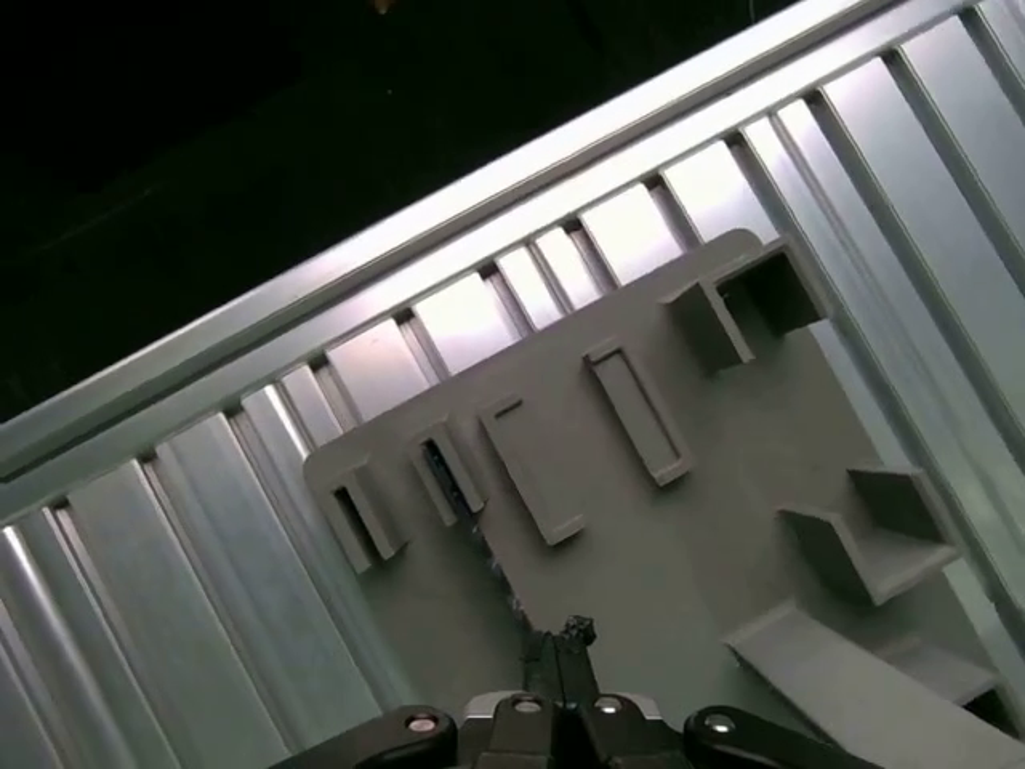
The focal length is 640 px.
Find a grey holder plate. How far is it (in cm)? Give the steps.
Location: (628, 452)
Endpoints: (418, 681), (870, 444)
Size in pixels = √((870 - 418)² + (681 - 444)²) = 510 px
True size ≈ 20.4 cm
Distance = focal length × true size / size in pixels = 640 × 20.4 / 510 = 25.6 cm
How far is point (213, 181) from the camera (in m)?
1.047
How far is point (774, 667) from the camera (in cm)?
21.6
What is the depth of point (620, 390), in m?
0.244
